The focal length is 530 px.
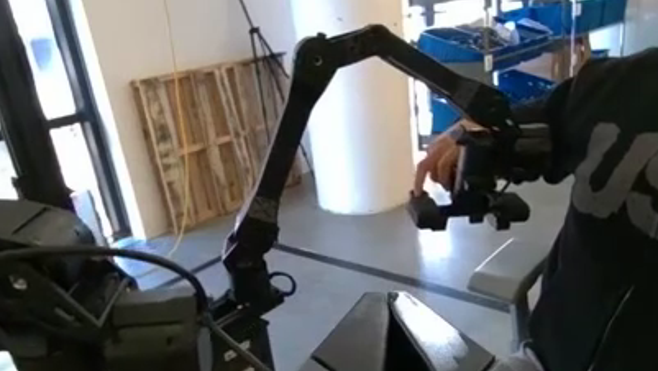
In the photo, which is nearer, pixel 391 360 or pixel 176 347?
pixel 391 360

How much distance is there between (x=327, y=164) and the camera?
11.870ft

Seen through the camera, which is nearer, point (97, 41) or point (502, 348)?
point (502, 348)

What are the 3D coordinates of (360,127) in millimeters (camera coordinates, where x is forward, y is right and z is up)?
(3435, 200, 368)

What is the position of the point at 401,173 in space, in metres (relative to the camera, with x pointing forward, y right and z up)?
(3.593, 0.486, 0.079)

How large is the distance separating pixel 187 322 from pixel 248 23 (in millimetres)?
3564

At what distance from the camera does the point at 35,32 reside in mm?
3302

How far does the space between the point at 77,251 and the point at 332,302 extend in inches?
87.48

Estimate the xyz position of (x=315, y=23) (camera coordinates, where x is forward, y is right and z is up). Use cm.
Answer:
(338.9, -8.1, 100.3)

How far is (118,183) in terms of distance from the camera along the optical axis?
3494mm

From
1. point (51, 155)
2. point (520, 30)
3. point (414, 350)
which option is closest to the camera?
point (414, 350)

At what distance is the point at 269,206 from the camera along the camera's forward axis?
2.428 ft

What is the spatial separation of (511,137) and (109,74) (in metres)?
3.107

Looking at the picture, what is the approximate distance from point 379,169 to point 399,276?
1.033 metres

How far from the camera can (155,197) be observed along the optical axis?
3518mm

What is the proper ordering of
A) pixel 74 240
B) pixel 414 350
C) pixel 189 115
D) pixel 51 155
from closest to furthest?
pixel 414 350
pixel 74 240
pixel 51 155
pixel 189 115

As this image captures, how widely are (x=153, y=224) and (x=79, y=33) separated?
1243 mm

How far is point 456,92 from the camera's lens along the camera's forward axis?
0.653 m

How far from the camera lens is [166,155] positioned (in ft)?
11.503

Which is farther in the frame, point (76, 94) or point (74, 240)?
point (76, 94)

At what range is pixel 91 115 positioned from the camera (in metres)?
3.485

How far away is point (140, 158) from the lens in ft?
11.300

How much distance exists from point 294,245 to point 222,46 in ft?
4.710
